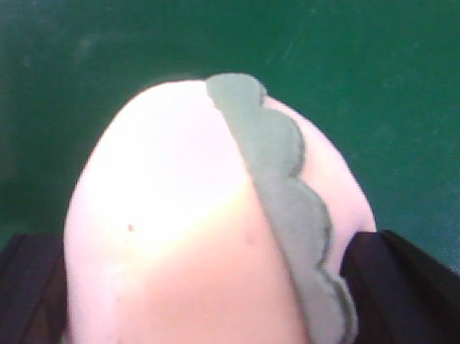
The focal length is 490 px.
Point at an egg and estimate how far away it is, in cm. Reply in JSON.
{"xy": [187, 296], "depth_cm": 8.6}
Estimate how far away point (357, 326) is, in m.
0.092
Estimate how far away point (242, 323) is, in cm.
8.6
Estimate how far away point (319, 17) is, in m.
0.176
